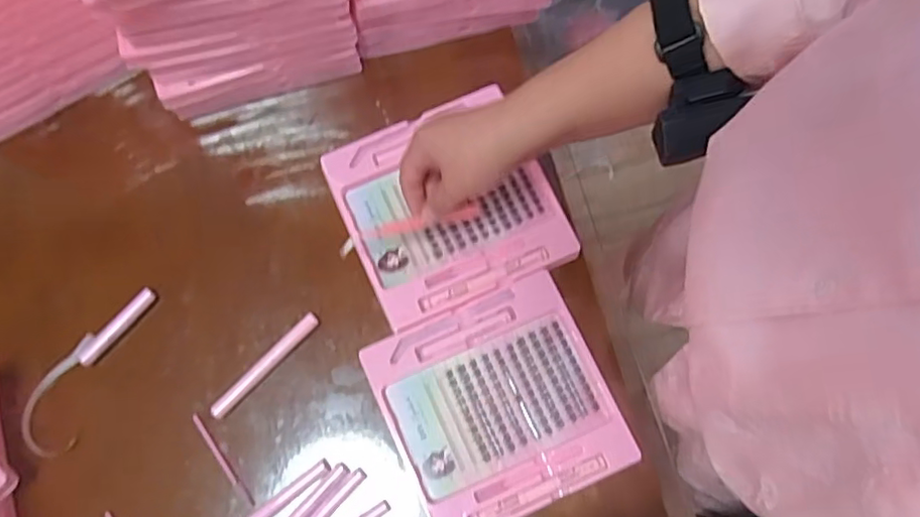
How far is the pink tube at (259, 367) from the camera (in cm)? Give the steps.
Edges: (212, 418), (316, 316)
Physical size across the line of sight ≈ 13.4 cm
Size in pixels = √((316 - 212)² + (418 - 316)²) = 146 px
Focal length ≈ 620 px
Depth = focal length × physical size / size in pixels = 620 × 13.4 / 146 = 56.9 cm
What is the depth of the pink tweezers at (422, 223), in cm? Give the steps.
Edges: (358, 235), (479, 210)
Physical size across the line of sight ≈ 10.9 cm
Size in pixels = √((479 - 358)² + (235 - 210)²) = 124 px
Depth = focal length × physical size / size in pixels = 620 × 10.9 / 124 = 54.5 cm
